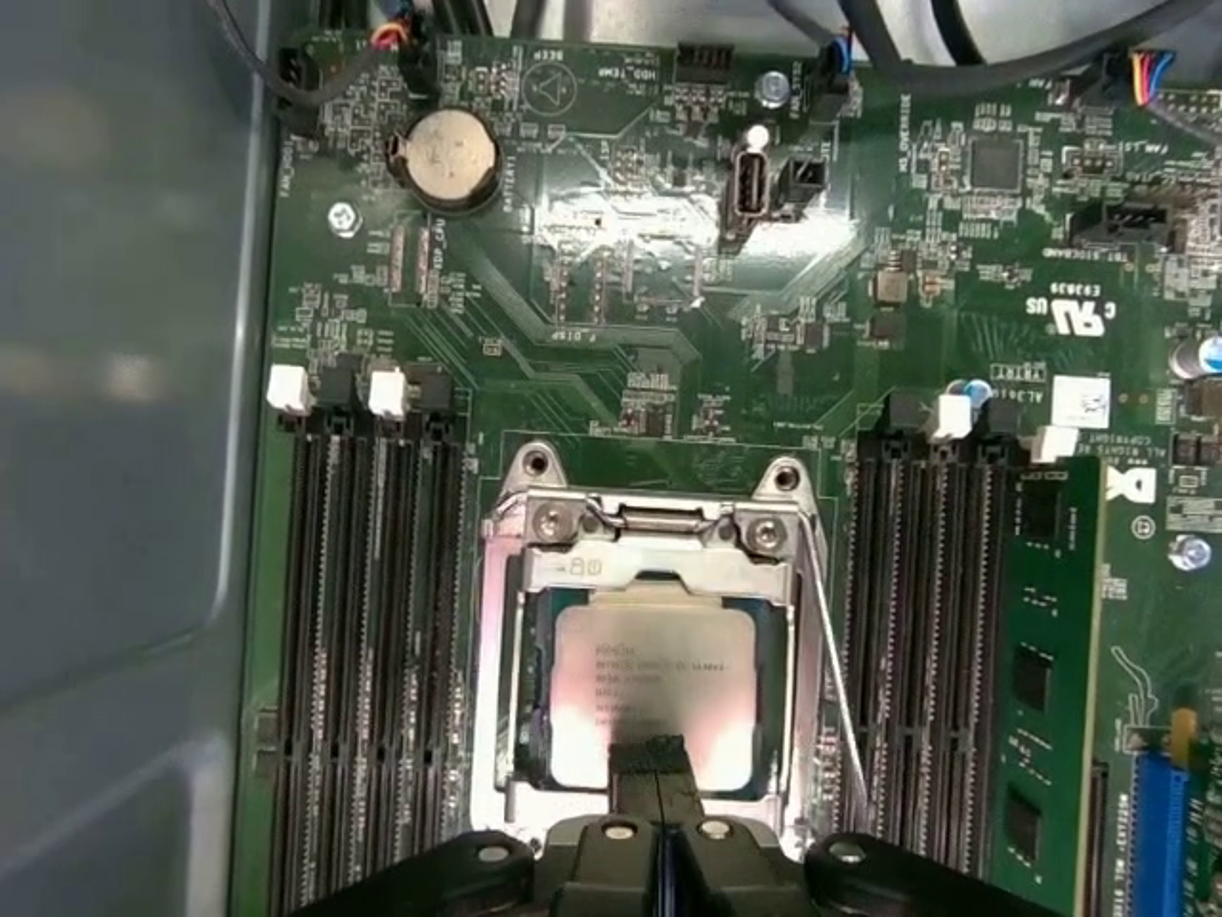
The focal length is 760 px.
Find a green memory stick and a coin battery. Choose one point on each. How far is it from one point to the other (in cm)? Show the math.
Green memory stick: pixel (1041, 690), depth ≈ 14.9 cm
Coin battery: pixel (443, 155), depth ≈ 16.4 cm
Gap in the image plane ≈ 16.5 cm
Depth gap = 16.4 - 14.9 = 1.5 cm
Straight-line distance = √(gap in the image plane² + depth gap²) = √(16.5² + 1.5²) = 16.6 cm
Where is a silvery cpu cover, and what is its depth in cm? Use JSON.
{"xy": [640, 547], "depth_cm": 16.3}
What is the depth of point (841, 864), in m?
0.102
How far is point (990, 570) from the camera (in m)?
0.165
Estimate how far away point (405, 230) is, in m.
0.170
